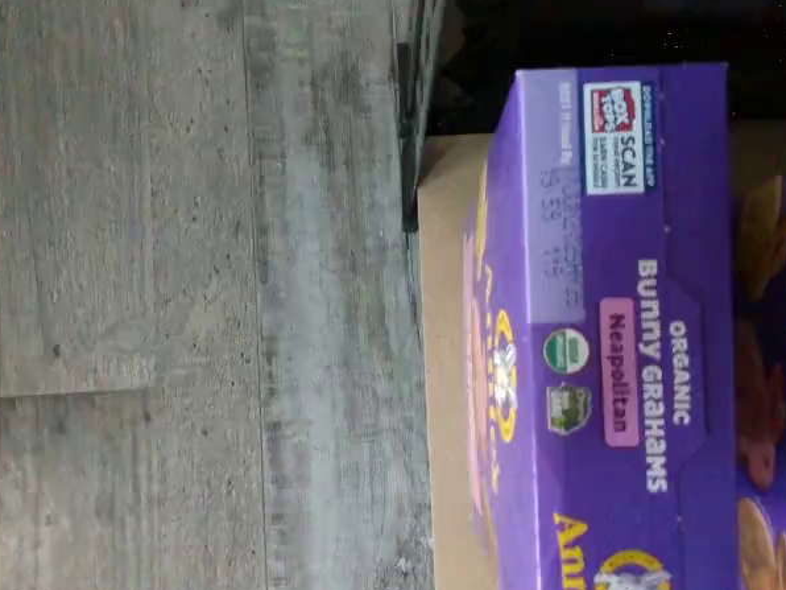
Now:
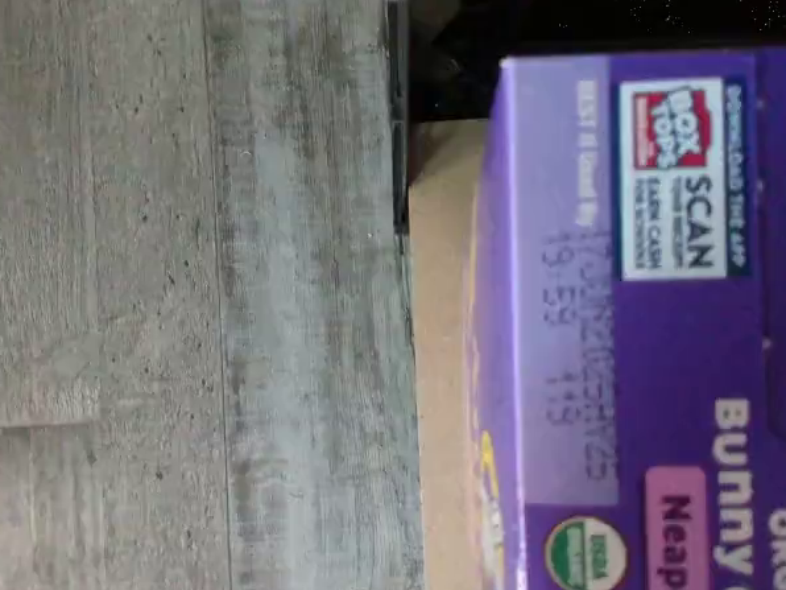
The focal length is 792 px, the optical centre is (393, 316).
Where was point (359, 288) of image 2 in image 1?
[372, 277]
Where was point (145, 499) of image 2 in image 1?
[192, 453]
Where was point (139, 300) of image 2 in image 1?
[188, 286]
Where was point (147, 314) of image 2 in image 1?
[195, 298]
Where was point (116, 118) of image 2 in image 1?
[171, 136]
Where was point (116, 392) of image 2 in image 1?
[169, 363]
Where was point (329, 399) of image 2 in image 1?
[347, 369]
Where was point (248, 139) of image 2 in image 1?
[280, 154]
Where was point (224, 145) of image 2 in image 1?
[261, 159]
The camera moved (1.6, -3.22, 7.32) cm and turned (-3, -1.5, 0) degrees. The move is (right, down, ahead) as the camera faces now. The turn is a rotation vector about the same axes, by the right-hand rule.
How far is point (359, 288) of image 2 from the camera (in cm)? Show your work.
In image 1: (372, 277)
Lens distortion: small
With the camera's turn undone = (372, 277) rotated by (3, 1.5, 0) degrees = (393, 235)
Parallax in y = 235 − 288 = -53 px
Pixels from centre = 235 − 316 = -81 px
Depth = (focal length × move down − pixels from centre × move ahead) / parallax = (792 × (-3.22) − (-81) × 7.32) / (-53) = (-2550.24 − (-592.92)) / (-53) = -1957.32 / (-53) = 36.9 cm
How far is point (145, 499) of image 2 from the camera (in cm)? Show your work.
In image 1: (192, 453)
Lens distortion: small
With the camera's turn undone = (192, 453) rotated by (3, 1.5, 0) degrees = (215, 410)
Parallax in y = 410 − 499 = -89 px
Pixels from centre = 410 − 316 = 94 px
Depth = (focal length × move down − pixels from centre × move ahead) / parallax = (792 × (-3.22) − 94 × 7.32) / (-89) = (-2550.24 − 688.08) / (-89) = -3238.32 / (-89) = 36.4 cm
